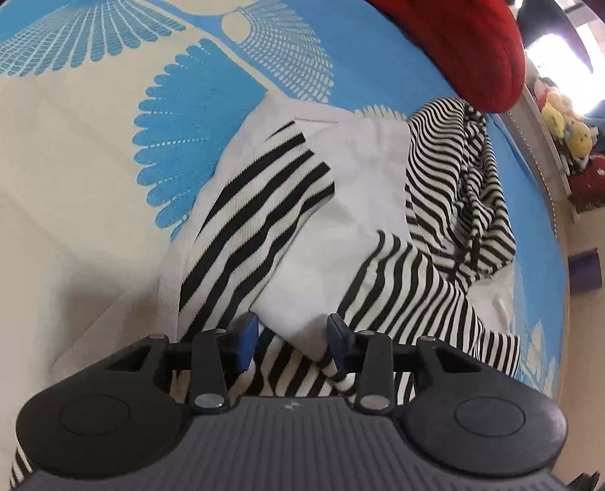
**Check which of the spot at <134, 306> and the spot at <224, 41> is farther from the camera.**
the spot at <224, 41>

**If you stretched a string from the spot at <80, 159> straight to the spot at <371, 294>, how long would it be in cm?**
22.4 centimeters

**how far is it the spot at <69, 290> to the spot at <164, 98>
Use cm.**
14.6 centimeters

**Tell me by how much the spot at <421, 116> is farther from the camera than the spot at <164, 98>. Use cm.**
14.8 centimeters

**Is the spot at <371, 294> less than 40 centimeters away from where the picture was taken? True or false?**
true

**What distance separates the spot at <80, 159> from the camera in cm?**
13.0 centimeters

